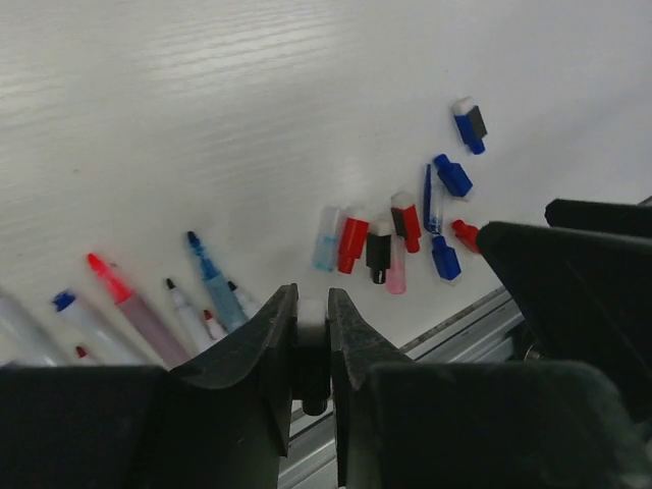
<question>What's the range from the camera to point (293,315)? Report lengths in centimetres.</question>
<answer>Maybe 12.4 centimetres.</answer>
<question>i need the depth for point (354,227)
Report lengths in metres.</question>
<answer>0.238 metres from the camera.</answer>
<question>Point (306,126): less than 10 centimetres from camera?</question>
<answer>no</answer>
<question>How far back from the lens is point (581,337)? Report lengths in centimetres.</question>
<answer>13.5 centimetres.</answer>
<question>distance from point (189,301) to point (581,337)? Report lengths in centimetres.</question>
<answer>Somewhere around 17.6 centimetres.</answer>
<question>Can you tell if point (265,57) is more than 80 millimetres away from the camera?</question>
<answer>yes</answer>
